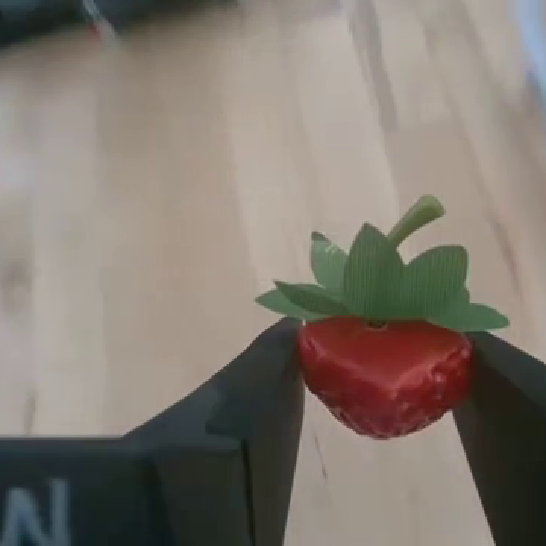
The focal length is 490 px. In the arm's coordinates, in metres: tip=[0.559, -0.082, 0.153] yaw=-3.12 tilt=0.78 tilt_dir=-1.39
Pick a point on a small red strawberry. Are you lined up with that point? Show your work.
Small red strawberry: at (384, 372)
Going straight down, the gripper lands at: (372, 352)
Error right in the picture ≈ 0.004 m
Error up in the picture ≈ -0.008 m
Picture right, in the arm's axes = (cos(yaw), sin(yaw)) = (cos(-3.12), sin(-3.12)) = (-1.000, -0.022)
Picture up, in the arm's axes = (-sin(yaw), cos(yaw)) = (0.022, -1.000)
Move = error right · picture right + error up · picture up = 0.004 · (-1.000, -0.022) + (-0.008) · (0.022, -1.000) = (-0.004, 0.008) m
Goal = tip + move = (0.559, -0.082) + (-0.004, 0.008) = (0.555, -0.074) m
Length of the move = √((-0.004)² + 0.008²) = 0.009 m
Lined up (within 0.02 m)? 0.009 < 0.02, so yes
